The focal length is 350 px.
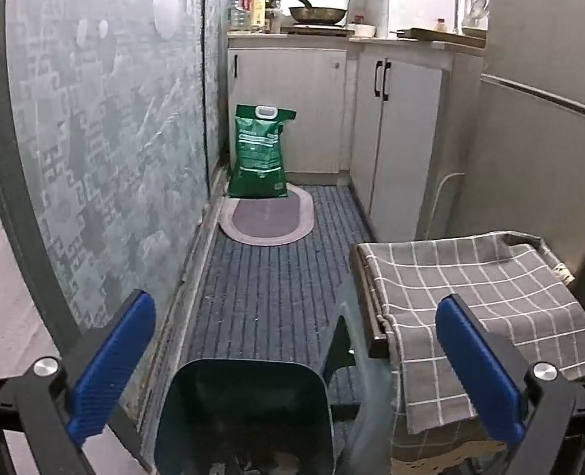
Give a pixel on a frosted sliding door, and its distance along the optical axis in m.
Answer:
[112, 113], 0.452 m

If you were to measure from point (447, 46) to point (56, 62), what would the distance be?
2.378ft

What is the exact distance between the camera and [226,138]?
72.09 inches

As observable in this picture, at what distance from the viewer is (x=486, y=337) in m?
0.084

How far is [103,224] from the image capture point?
0.459 meters

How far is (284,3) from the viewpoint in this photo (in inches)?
65.43

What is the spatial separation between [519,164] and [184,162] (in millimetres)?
792

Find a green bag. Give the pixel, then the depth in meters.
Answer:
(260, 150), 1.531 meters

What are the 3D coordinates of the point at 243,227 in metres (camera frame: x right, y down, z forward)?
(-0.193, -0.038, 1.382)

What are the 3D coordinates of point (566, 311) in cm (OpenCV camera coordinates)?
(32.9, 10.1, 32.3)

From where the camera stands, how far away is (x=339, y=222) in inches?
56.96

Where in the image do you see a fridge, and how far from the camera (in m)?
(564, 103), 0.379 m

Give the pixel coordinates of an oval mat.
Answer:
(268, 220)

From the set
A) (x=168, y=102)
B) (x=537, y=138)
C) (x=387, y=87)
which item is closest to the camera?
(x=537, y=138)

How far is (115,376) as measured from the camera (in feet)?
0.273

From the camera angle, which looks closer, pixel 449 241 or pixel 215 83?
pixel 449 241

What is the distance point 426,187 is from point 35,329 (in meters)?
0.818

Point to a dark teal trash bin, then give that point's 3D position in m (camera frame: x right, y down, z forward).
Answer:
(244, 429), at (-0.090, 0.369, 0.595)

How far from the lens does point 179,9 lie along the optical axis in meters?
0.690

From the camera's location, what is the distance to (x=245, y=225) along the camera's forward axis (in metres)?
1.392

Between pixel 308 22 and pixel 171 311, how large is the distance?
1.537 meters

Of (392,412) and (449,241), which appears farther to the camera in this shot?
(449,241)
